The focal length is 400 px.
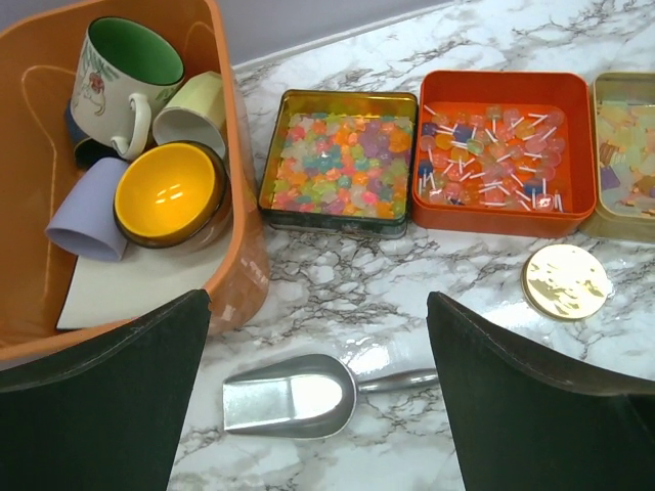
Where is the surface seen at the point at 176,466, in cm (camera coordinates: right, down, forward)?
(-16.3, 23.0, 42.1)

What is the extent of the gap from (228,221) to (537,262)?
345mm

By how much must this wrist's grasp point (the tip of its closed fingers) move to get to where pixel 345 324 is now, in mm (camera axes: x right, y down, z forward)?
(23, 64, 299)

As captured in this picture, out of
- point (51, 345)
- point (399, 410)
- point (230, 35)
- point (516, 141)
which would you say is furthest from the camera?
point (230, 35)

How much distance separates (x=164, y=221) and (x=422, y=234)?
0.954ft

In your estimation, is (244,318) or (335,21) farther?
(335,21)

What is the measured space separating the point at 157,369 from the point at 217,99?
39.6cm

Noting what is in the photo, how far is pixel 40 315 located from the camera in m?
0.424

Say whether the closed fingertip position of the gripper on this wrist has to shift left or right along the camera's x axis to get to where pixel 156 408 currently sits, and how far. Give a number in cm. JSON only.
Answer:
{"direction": "left", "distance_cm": 4.0}

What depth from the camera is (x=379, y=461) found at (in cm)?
39.7

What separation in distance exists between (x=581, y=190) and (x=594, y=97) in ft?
0.350

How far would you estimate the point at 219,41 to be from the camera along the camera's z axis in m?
0.391

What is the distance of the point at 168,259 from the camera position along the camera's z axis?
465 mm

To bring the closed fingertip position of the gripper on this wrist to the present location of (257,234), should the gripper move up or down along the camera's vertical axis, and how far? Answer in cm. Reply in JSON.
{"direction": "up", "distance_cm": 3.5}

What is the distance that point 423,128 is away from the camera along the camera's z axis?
1.679ft

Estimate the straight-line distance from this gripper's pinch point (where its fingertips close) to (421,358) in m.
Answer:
0.310

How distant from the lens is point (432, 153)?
49.7 cm

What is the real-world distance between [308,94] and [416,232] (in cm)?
22.3

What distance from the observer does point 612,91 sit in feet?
1.560

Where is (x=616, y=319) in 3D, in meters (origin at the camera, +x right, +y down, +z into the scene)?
(0.297, 0.072, 0.411)

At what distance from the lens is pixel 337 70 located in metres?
0.577

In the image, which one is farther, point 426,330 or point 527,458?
point 426,330

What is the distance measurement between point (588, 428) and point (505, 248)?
1.414 ft

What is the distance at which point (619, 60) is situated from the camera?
518mm

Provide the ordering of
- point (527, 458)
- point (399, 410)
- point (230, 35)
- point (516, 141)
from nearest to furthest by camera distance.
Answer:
point (527, 458), point (399, 410), point (516, 141), point (230, 35)

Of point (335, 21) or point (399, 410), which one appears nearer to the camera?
point (399, 410)

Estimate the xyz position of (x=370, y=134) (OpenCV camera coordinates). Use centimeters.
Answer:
(5.2, -14.9, 51.4)
